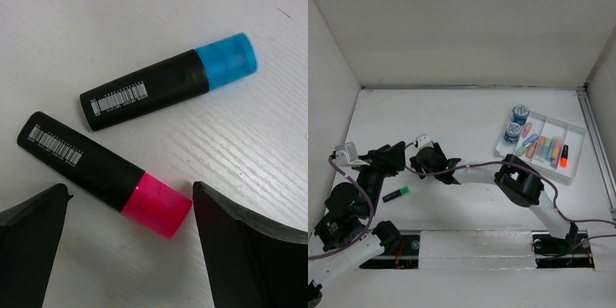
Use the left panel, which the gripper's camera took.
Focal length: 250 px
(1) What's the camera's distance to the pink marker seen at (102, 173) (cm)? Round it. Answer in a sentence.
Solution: The pink marker seen at (102, 173) has a depth from the camera of 14cm.
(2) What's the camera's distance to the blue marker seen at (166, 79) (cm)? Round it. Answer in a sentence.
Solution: The blue marker seen at (166, 79) has a depth from the camera of 14cm.
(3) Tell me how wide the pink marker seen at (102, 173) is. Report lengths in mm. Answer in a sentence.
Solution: Side to side, the width of the pink marker seen at (102, 173) is about 26mm.
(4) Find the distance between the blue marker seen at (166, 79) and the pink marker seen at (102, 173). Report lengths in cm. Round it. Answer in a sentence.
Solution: distance from the blue marker seen at (166, 79) to the pink marker seen at (102, 173) is roughly 6cm
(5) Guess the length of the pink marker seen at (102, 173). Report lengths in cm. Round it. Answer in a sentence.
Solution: A ruler laid along the pink marker seen at (102, 173) would read about 10cm.
